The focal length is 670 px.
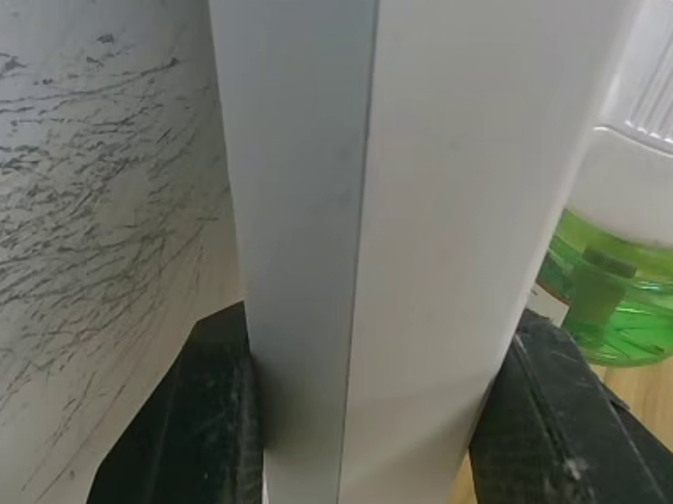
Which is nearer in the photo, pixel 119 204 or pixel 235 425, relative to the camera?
pixel 235 425

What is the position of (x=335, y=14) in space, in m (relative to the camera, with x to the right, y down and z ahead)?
(0.000, -0.018, 0.050)

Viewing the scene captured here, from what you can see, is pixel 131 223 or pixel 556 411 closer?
pixel 556 411

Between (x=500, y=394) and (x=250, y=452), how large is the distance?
28mm

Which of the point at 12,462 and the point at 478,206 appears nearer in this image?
the point at 478,206

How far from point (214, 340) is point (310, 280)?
0.068ft

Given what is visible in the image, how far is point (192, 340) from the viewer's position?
8.0 cm

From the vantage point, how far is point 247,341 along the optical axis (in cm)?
7.7

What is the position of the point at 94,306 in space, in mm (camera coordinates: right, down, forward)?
(-35, 8, 96)

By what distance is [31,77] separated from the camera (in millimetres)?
69

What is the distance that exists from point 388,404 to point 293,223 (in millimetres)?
26

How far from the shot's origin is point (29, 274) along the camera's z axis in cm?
8.2

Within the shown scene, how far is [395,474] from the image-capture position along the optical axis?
0.279 feet

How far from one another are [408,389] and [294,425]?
0.015 metres

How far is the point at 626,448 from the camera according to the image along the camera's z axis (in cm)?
6.4

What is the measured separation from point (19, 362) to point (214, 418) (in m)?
0.038

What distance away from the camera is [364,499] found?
8.9cm

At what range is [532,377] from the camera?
71mm

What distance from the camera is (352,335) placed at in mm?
67

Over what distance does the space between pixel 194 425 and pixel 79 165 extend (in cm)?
3.6

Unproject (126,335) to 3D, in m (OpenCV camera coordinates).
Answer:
(-0.034, 0.013, 0.105)
